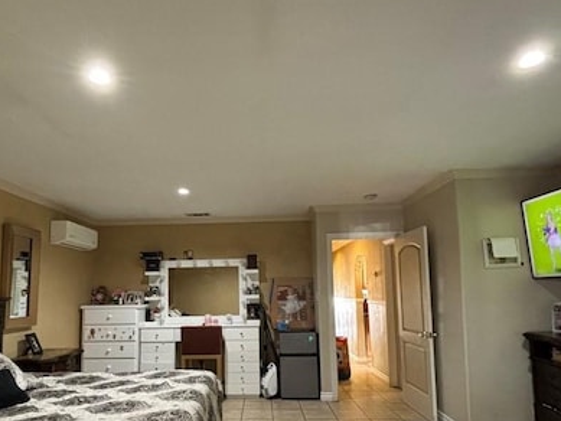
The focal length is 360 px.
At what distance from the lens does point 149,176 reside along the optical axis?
338 cm

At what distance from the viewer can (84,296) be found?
4.77m

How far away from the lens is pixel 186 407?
1940 mm

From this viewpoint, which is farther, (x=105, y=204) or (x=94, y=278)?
(x=94, y=278)

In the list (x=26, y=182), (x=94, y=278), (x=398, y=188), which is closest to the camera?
(x=26, y=182)

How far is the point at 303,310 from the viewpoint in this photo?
5.10 meters

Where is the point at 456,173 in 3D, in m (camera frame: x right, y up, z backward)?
(1.59, 0.29, -3.65)

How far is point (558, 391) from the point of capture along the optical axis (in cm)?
290

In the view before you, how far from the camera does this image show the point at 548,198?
10.5ft

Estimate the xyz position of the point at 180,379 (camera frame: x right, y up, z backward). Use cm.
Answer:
(-77, -130, -253)

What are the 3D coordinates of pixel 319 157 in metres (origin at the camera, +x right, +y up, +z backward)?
(0.29, 0.41, -3.17)

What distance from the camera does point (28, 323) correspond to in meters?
3.35

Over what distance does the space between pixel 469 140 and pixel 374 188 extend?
128 centimetres

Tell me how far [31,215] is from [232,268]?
2714 mm

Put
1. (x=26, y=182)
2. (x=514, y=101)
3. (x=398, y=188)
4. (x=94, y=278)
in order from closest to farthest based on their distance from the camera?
1. (x=514, y=101)
2. (x=26, y=182)
3. (x=398, y=188)
4. (x=94, y=278)

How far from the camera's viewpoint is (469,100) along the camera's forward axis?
2361mm

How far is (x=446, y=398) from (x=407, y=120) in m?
2.78

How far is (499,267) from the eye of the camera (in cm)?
350

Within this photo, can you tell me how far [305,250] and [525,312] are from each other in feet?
8.93

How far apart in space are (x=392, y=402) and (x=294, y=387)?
1194 mm

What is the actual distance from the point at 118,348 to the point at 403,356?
12.1 feet

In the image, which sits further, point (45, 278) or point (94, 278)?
point (94, 278)

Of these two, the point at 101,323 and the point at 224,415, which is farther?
the point at 101,323
